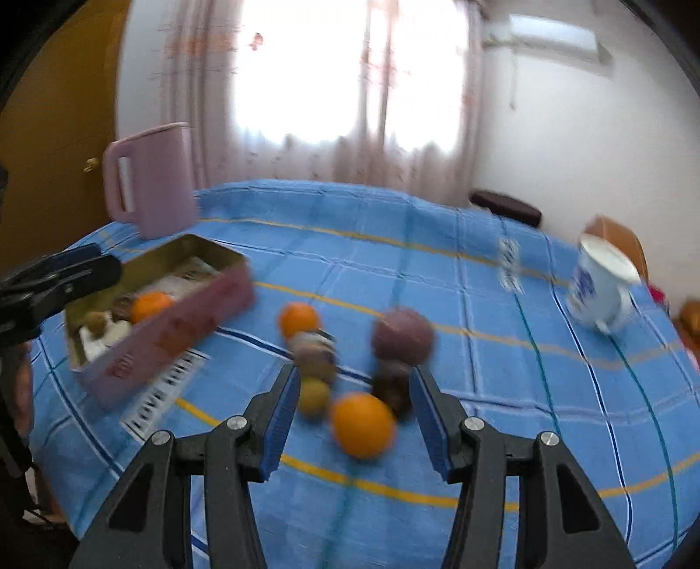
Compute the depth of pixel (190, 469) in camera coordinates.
0.059 metres
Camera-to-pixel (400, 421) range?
0.165 metres
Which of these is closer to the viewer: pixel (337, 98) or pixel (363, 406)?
pixel (363, 406)
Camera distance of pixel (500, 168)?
1.938 metres
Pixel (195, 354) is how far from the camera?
0.197 metres
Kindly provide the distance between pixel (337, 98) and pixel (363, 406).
1.433 metres
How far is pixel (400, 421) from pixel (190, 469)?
0.137 metres
